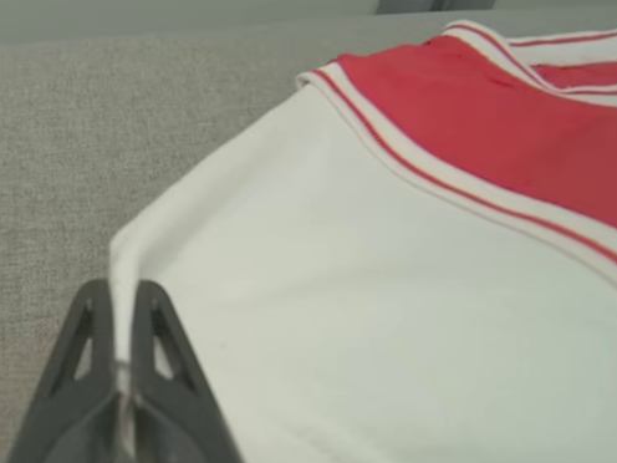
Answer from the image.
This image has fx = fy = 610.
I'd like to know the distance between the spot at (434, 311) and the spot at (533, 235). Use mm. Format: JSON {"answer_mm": 34}
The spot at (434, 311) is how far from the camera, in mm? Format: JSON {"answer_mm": 146}
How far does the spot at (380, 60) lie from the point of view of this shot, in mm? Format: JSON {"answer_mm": 213}
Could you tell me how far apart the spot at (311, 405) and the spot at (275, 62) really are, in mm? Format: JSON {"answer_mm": 144}
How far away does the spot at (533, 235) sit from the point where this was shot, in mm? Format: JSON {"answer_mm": 163}
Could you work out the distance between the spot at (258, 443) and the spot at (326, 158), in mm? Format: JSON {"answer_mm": 85}
